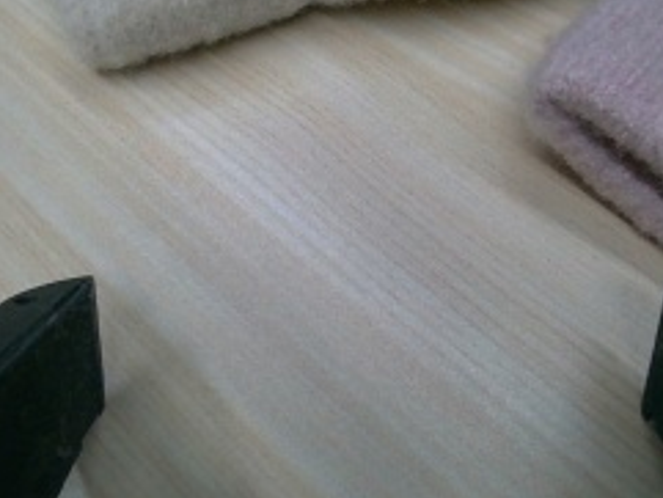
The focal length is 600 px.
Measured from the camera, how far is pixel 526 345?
4.12 inches

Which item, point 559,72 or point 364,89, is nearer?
point 559,72

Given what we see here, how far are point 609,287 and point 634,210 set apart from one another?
1.6 centimetres

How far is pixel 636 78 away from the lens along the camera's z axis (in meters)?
0.108

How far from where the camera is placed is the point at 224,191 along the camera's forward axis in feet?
0.387

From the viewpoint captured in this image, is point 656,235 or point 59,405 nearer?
point 59,405

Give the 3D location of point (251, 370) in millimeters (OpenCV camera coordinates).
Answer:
(-14, 21, 101)

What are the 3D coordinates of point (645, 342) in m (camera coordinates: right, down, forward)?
(0.055, 0.016, 0.106)

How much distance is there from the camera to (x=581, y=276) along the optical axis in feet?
0.366

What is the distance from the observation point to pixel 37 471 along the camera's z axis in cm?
6.7

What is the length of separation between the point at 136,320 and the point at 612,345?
0.084 meters

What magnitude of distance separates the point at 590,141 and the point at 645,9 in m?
0.030

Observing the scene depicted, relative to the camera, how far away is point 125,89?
5.12 inches

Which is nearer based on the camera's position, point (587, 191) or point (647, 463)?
point (647, 463)

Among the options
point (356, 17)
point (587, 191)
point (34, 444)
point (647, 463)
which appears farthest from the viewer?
point (356, 17)

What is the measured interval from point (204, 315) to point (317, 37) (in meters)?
0.072

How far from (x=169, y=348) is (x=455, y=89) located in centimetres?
8.1

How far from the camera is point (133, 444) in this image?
0.312 ft

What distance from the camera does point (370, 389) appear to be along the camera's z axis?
0.100 m

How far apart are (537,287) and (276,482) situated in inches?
2.26

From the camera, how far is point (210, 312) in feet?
0.348

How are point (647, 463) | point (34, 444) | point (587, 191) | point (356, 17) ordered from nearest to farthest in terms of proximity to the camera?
point (34, 444)
point (647, 463)
point (587, 191)
point (356, 17)

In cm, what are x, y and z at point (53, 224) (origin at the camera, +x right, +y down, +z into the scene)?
(-5.4, -0.5, 11.4)
